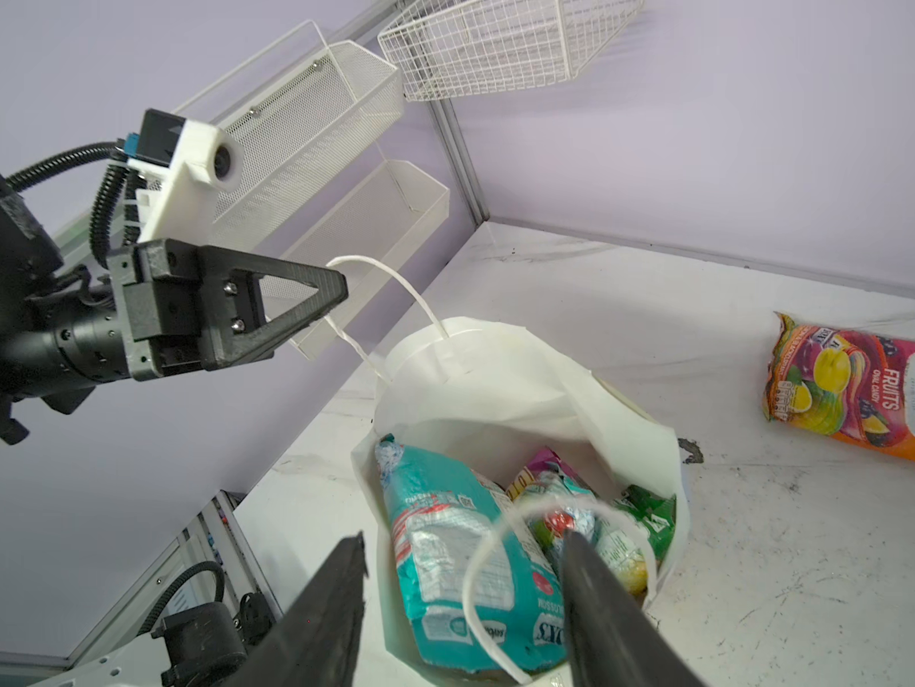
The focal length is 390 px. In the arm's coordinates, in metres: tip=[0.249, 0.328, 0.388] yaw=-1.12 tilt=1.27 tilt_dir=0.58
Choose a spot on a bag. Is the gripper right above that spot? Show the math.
Bag: pixel (476, 361)
Where the gripper would land: (614, 683)
Gap right in the image ≈ -0.035 m
Gap up in the image ≈ 0.174 m
Image right, in the arm's axes = (cos(yaw), sin(yaw)) = (cos(-1.12), sin(-1.12)) = (0.436, -0.900)
Image up, in the arm's axes = (-sin(yaw), cos(yaw)) = (0.900, 0.436)
Move = gap right · image right + gap up · image up = -0.035 · (0.436, -0.900) + 0.174 · (0.900, 0.436) = (0.141, 0.107) m
New position = tip + move = (0.249, 0.328) + (0.141, 0.107) = (0.390, 0.435) m
Length of the move = √(0.141² + 0.107²) = 0.177 m
Lined up (within 0.02 m)? 0.177 ≥ 0.02, so no
